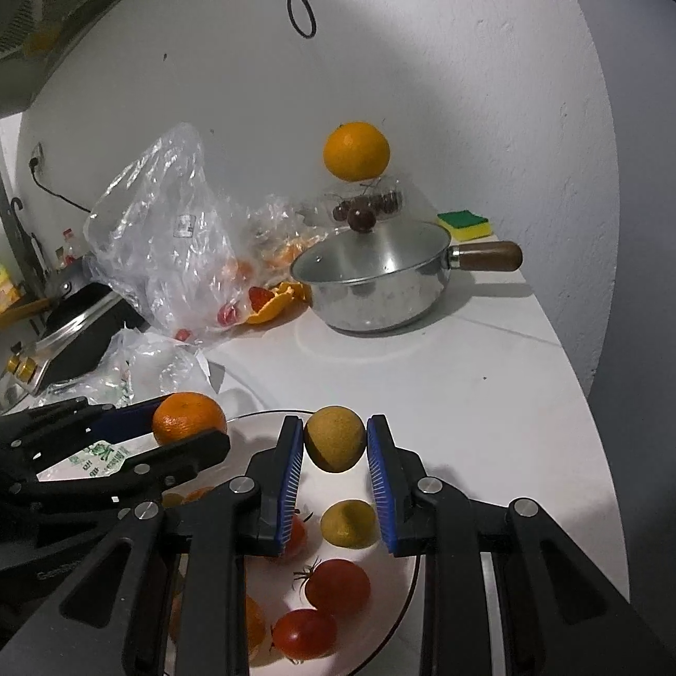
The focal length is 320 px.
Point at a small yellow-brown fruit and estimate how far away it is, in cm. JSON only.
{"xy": [335, 440], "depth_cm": 11.4}
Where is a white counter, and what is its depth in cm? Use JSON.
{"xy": [469, 395], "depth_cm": 21.0}
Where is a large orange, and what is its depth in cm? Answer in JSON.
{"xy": [355, 151], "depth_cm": 37.7}
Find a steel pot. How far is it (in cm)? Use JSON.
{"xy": [375, 281], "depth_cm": 26.1}
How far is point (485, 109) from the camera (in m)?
0.38
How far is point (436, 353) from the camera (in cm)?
25.8
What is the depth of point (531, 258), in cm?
50.7
